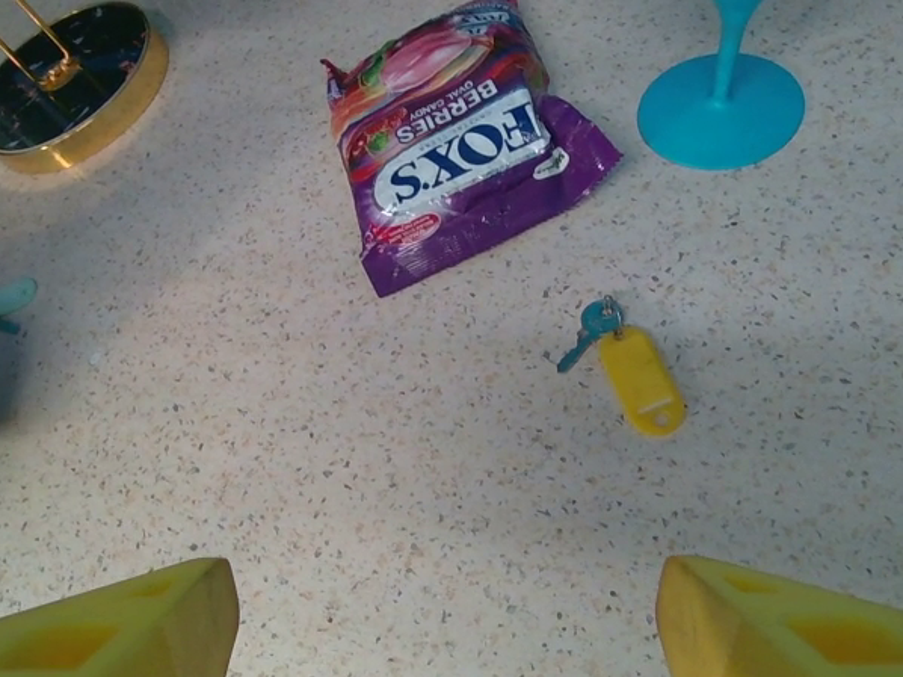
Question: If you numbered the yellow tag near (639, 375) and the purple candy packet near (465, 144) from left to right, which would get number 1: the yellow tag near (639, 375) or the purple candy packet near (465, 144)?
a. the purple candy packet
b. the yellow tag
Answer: a.

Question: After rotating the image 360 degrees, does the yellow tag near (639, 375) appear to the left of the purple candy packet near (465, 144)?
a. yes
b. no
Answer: b.

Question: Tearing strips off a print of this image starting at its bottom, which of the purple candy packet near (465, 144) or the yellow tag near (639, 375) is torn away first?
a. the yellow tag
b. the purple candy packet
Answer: a.

